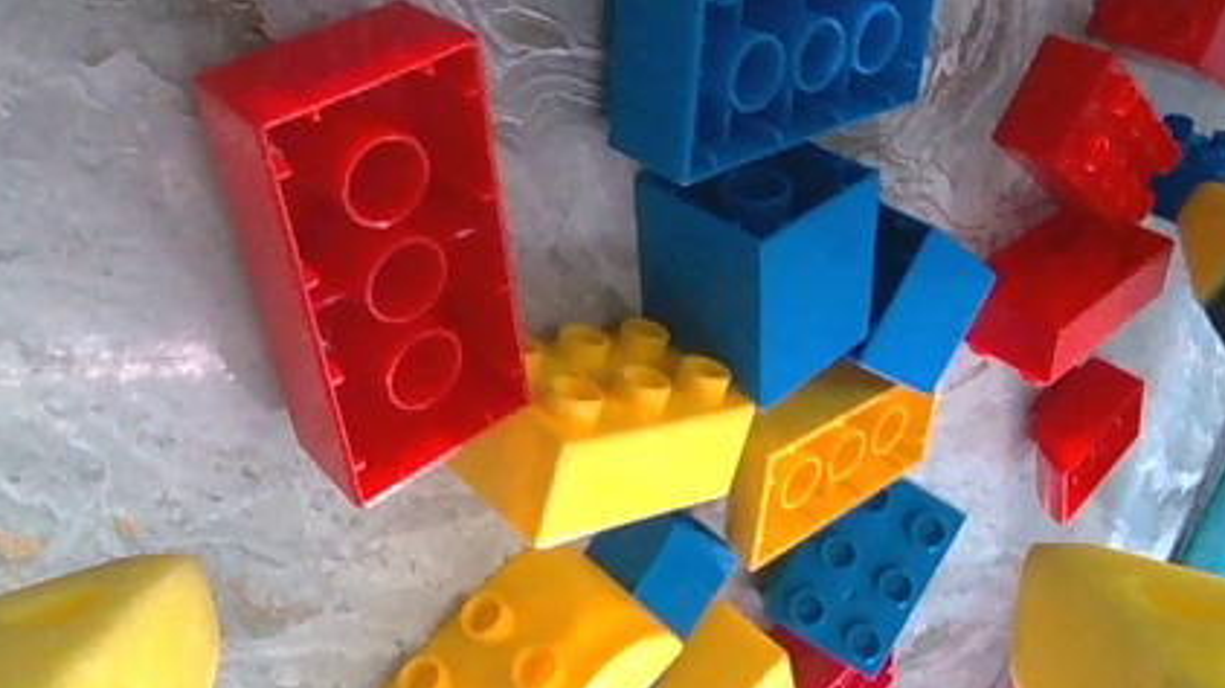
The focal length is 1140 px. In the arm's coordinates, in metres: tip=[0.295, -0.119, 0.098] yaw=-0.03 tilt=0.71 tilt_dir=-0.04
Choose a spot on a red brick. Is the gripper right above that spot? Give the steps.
Red brick: at (361, 242)
Going straight down, the gripper lands at: (179, 227)
Error right in the image ≈ 0.017 m
Error up in the image ≈ 0.000 m
Image right, in the arm's axes = (cos(yaw), sin(yaw)) = (cos(-0.03), sin(-0.03)) = (1.000, -0.030)
Image up, in the arm's axes = (-sin(yaw), cos(yaw)) = (0.030, 1.000)
Move = error right × image right + error up × image up = 0.017 × (1.000, -0.030) + 0.000 × (0.030, 1.000) = (0.017, -0.001) m
New position = tip + move = (0.295, -0.119) + (0.017, -0.001) = (0.312, -0.120) m
Distance to move = √(0.017² + (-0.001)²) = 0.017 m
Lined up (within 0.02 m)? 0.017 < 0.02, so yes
